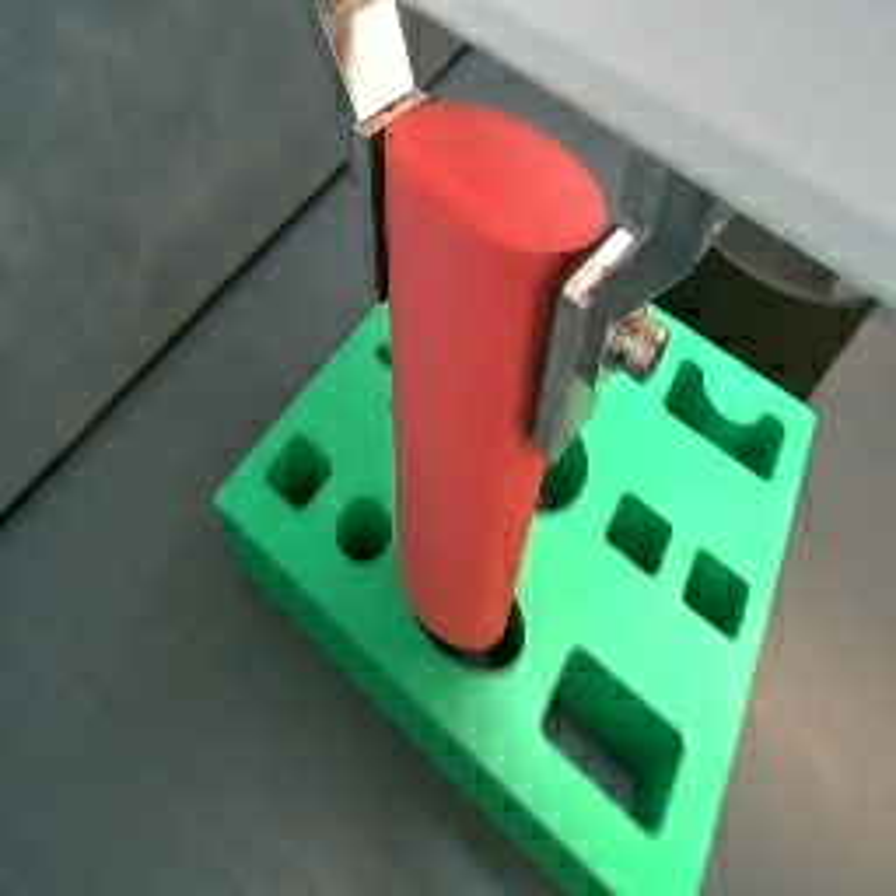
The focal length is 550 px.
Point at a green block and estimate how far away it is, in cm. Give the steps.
Pixel: (645, 593)
Edges: (414, 739), (741, 364)
Apparent size = √((741 - 414)² + (739 - 364)²) = 498 px
Physical size ≈ 23.9 cm
Depth = focal length × physical size / apparent size = 550 × 23.9 / 498 = 26.4 cm
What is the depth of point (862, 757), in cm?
26.9
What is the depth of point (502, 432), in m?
0.146
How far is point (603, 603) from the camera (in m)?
0.242
